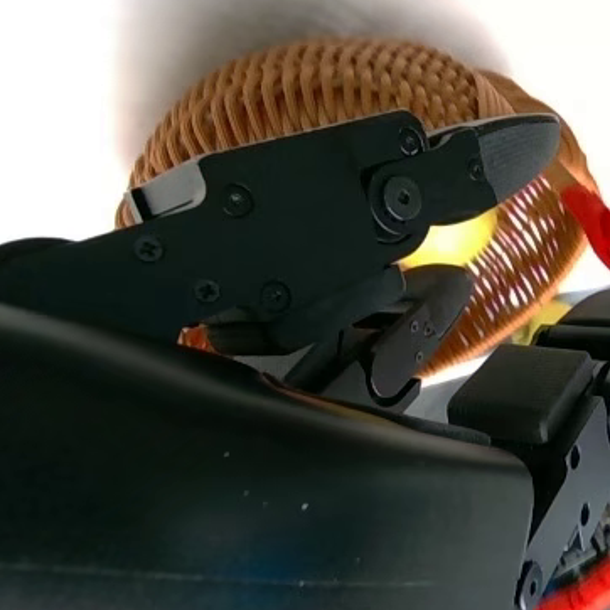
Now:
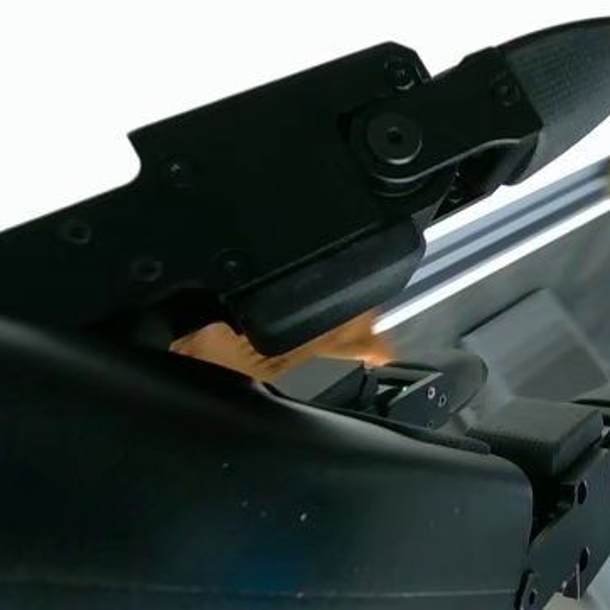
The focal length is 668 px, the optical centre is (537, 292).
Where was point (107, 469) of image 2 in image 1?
on the gripper
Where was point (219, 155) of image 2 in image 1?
on the gripper
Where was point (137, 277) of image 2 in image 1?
on the gripper
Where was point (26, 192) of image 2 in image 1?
out of view
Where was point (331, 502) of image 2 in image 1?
on the gripper
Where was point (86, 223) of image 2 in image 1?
on the gripper
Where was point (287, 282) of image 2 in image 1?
on the gripper
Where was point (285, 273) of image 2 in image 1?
on the gripper
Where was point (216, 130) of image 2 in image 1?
on the gripper
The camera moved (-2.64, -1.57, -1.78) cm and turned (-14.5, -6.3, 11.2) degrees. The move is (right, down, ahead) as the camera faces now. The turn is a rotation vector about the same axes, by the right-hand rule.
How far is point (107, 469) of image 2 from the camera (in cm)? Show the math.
Same point in image 1: it moves with the camera, so can't triangulate
Estimated depth ≈ 5.1 cm
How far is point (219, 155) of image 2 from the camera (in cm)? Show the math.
Same point in image 1: it moves with the camera, so can't triangulate
Estimated depth ≈ 7.5 cm
